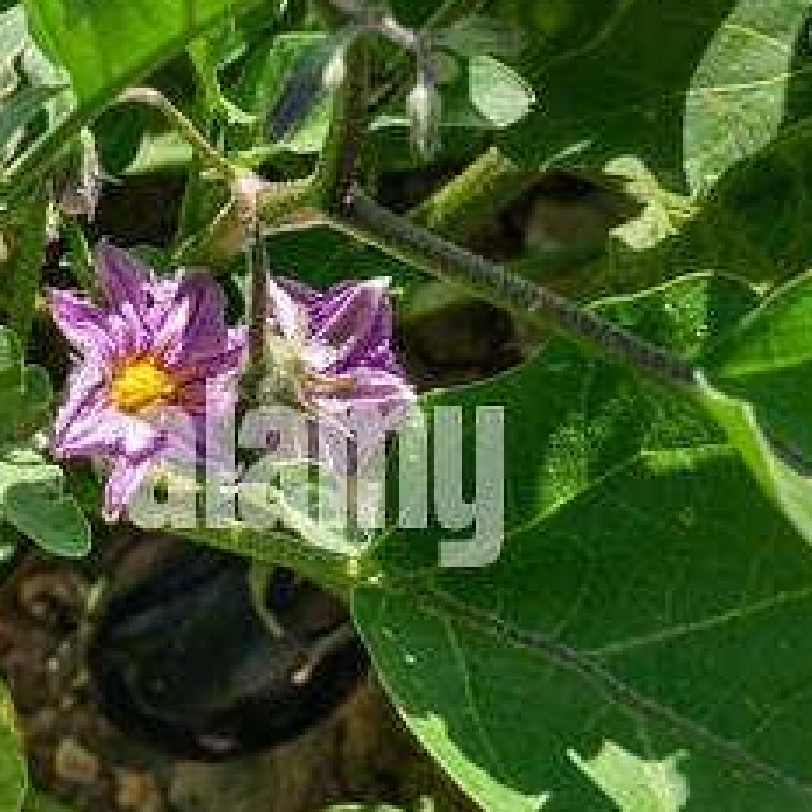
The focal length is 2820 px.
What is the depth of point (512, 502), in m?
0.675
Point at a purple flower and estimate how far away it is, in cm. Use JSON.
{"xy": [145, 369], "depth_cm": 64.9}
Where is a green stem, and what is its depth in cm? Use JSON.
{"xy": [505, 288], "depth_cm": 57.4}
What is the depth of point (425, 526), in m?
0.679
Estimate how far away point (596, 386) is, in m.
0.667
